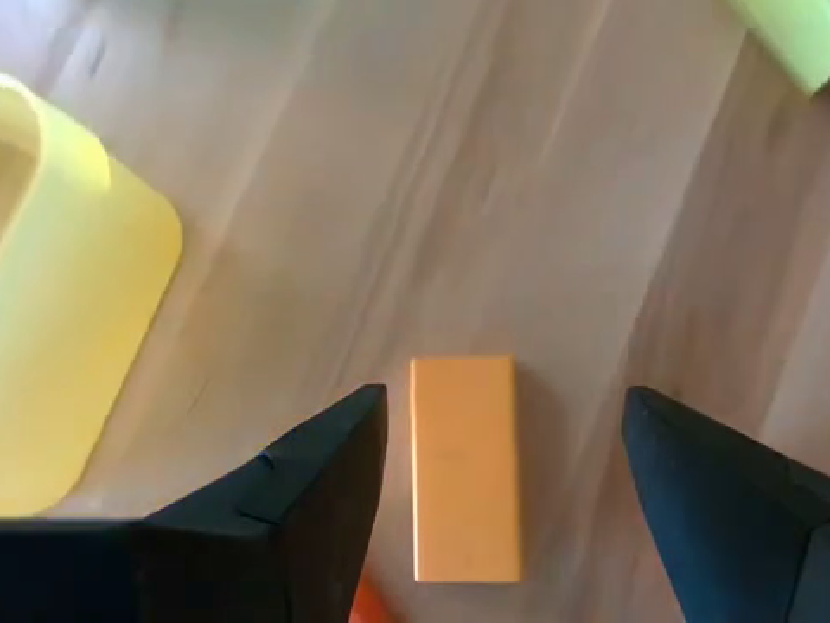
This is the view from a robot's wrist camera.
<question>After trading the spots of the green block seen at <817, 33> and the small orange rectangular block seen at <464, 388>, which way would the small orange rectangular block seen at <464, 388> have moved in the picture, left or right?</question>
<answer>right</answer>
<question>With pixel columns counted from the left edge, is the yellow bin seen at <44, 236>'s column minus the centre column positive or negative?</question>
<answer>negative</answer>
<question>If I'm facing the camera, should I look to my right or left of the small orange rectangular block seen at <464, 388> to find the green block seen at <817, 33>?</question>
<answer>left</answer>
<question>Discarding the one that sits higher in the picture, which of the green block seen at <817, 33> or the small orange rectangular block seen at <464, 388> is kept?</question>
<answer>the small orange rectangular block</answer>
